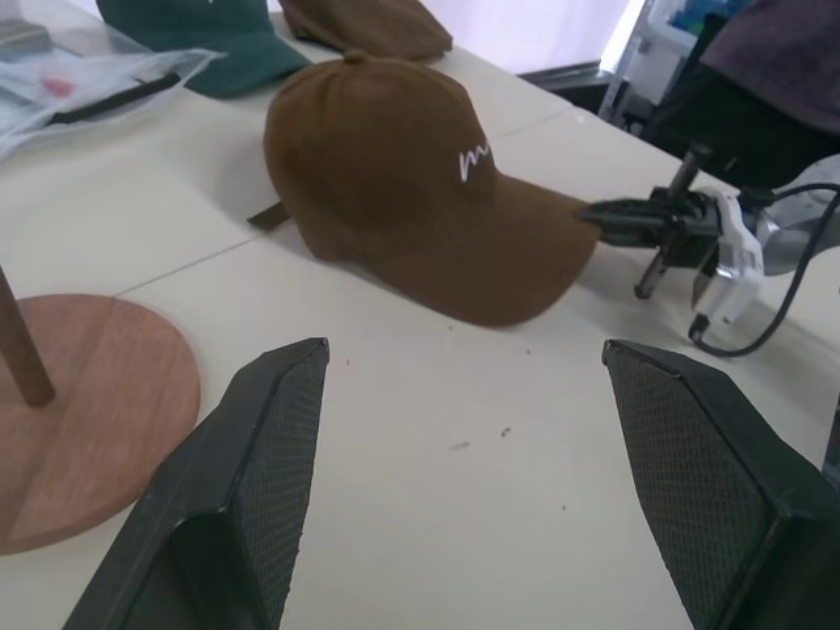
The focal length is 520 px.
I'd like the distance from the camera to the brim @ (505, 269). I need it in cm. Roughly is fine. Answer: 37 cm.
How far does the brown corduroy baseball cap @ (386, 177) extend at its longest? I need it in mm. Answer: 256 mm.
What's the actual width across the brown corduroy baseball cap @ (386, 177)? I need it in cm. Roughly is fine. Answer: 14 cm.
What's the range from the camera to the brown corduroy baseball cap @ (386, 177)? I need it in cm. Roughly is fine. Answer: 35 cm.
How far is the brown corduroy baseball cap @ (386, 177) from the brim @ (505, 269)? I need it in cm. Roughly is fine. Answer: 11 cm.
